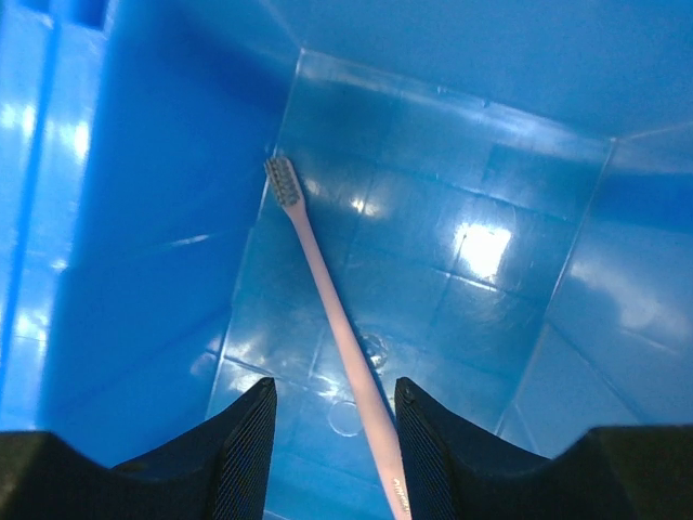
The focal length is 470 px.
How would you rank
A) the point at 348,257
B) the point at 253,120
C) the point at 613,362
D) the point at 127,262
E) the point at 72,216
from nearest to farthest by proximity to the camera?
the point at 72,216
the point at 127,262
the point at 613,362
the point at 253,120
the point at 348,257

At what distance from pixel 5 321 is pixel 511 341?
6.75 inches

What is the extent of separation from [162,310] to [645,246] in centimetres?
15.1

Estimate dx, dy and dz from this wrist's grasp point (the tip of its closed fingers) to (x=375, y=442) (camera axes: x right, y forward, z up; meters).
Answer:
(0.016, 0.057, -0.041)

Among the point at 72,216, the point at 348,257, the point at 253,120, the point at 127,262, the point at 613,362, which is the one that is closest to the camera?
the point at 72,216

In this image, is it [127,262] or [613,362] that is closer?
[127,262]

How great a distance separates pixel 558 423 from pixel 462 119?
0.382 feet

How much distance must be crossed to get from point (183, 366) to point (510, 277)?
0.433 feet

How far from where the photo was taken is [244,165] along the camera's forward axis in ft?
0.551

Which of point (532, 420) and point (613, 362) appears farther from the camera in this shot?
point (532, 420)

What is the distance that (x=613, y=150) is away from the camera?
176 millimetres

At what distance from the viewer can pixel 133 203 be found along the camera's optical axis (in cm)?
11.0

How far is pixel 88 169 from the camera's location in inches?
3.59

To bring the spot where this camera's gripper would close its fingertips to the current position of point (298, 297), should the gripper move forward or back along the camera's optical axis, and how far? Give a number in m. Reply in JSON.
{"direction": "forward", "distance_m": 0.057}

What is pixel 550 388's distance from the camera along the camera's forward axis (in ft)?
0.575

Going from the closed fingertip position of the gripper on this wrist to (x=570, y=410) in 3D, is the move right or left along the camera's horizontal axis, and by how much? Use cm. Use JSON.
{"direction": "right", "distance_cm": 7.9}

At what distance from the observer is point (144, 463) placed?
7.5 centimetres

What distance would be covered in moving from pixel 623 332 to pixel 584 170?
0.067 m

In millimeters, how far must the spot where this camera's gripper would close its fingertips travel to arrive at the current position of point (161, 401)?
65

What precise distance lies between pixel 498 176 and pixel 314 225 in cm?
7.6

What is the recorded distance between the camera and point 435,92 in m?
0.183

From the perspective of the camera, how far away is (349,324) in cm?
19.7

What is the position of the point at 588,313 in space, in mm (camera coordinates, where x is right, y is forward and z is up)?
(85, 164, -19)

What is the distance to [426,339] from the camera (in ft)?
0.651

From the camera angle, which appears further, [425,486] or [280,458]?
[280,458]

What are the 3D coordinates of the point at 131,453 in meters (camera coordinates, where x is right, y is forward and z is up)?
(-0.070, 0.151, -0.063)

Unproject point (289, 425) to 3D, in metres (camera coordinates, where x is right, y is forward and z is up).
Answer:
(-0.026, 0.213, -0.075)
